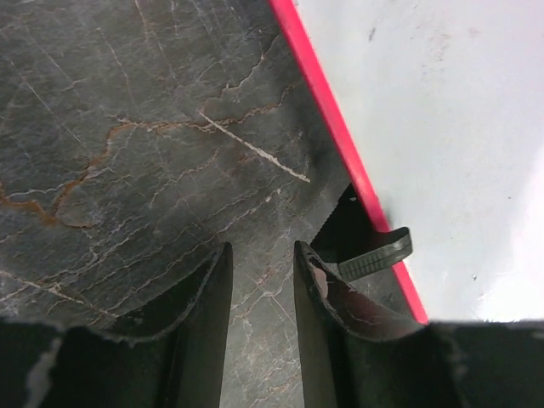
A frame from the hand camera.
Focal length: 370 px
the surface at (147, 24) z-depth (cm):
11.9
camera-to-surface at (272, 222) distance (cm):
16.8
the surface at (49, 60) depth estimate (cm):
10.2
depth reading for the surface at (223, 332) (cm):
11.1
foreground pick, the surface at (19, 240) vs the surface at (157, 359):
surface at (157, 359)
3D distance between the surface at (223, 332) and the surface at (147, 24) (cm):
10.2
